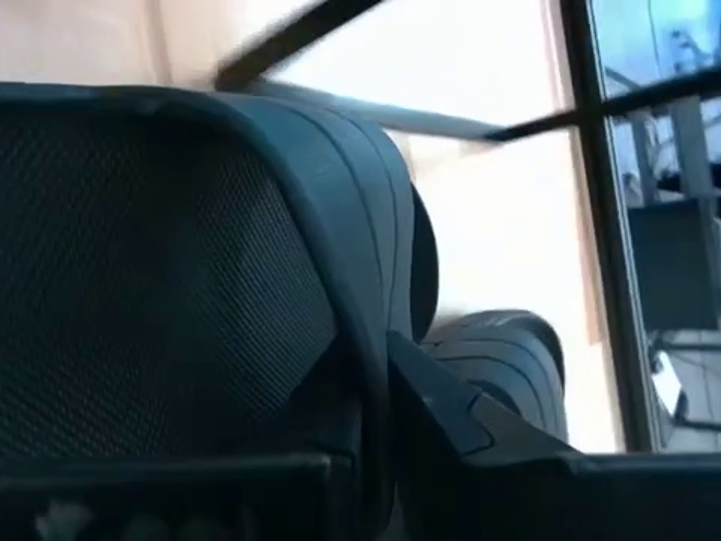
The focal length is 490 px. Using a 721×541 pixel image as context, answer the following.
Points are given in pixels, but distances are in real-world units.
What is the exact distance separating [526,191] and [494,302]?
86mm

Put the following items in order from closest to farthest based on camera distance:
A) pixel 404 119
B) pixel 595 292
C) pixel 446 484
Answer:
pixel 446 484, pixel 404 119, pixel 595 292

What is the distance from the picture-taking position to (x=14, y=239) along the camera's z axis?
92mm

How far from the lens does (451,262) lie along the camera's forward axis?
0.830 feet

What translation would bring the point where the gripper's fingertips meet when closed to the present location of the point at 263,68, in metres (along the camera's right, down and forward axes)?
(-0.035, -0.082, 0.043)

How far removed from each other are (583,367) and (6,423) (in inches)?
13.84

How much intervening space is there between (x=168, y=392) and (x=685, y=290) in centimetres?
272.5

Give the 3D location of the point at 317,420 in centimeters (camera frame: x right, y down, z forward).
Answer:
(-0.6, 2.1, 6.8)

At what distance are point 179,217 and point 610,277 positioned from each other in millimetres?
379

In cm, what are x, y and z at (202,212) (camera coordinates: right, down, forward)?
(-3.6, -1.3, 11.1)

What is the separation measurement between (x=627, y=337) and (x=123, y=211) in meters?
0.404

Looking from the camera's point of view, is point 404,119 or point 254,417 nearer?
point 254,417

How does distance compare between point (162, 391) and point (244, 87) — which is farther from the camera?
point (244, 87)

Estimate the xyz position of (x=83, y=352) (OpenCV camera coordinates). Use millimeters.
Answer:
(-58, 17, 100)

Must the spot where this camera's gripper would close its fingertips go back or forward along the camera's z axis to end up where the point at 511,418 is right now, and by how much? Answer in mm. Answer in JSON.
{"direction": "back", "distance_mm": 40}

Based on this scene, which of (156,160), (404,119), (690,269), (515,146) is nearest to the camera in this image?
(156,160)

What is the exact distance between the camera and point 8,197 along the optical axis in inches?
3.55

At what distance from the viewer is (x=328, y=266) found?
8.4 centimetres

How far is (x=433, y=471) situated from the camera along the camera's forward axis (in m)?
0.068

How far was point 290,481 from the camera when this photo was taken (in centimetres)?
3.5

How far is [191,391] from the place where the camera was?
0.371 feet

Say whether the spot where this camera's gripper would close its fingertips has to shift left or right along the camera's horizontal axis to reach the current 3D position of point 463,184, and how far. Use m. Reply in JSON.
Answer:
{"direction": "right", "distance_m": 0.050}

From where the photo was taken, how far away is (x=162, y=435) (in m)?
0.109

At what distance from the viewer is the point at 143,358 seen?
10.8 centimetres

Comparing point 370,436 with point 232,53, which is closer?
point 370,436

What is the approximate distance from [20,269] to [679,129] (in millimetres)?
2844

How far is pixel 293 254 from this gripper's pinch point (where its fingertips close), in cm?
3.5
